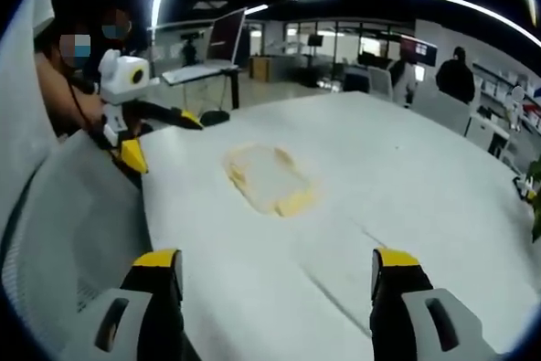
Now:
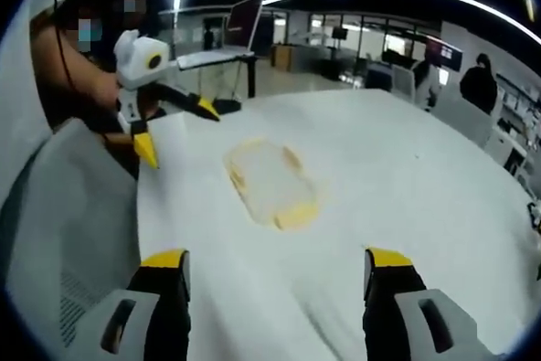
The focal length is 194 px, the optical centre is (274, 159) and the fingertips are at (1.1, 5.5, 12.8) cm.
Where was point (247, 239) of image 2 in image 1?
[252, 227]
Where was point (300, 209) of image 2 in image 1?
[298, 199]
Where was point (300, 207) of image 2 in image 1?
[297, 198]
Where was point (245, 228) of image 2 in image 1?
[249, 217]
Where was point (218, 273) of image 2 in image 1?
[227, 258]
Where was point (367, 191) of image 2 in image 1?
[356, 180]
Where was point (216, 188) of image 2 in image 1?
[216, 187]
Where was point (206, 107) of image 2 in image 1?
[192, 118]
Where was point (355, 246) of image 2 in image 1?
[351, 226]
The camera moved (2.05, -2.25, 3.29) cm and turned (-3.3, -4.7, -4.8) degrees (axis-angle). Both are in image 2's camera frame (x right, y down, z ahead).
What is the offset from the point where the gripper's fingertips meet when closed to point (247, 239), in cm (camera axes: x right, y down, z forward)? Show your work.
In image 1: (252, 227)
Lens distortion: too large to triangulate
Estimated depth ~ 22.4 cm
Right of the camera ~ -3.4 cm
Down from the camera ~ 9.9 cm
From the fingertips = (right, down, depth) - fingertips = (-3.4, 9.9, 22.4) - (1.1, 5.5, 12.8) = (-4.5, 4.4, 9.6) cm
Is that point where the fingertips would close? no
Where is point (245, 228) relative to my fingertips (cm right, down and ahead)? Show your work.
In image 1: (249, 217)
Lens distortion: small
Without the rotation = (249, 217) rotated by (3.3, 4.7, 4.8) degrees = (261, 203)
Disparity in y = 203 - 228 = -25 px
Pixels from centre = 203 - 159 = 44 px
Depth = (focal length * move down - pixels from centre * move ahead) / disparity = (194 * (-2.25) - 44 * 3.29) / (-25) = (-436.5 - 144.76) / (-25) = -581.26 / (-25) = 23.3 cm
Right of the camera ~ -3.7 cm
Down from the camera ~ 8.6 cm
From the fingertips = (right, down, depth) - fingertips = (-3.7, 8.6, 23.3) - (1.1, 5.5, 12.8) = (-4.8, 3.1, 10.5) cm
Is that point where the fingertips would close? no
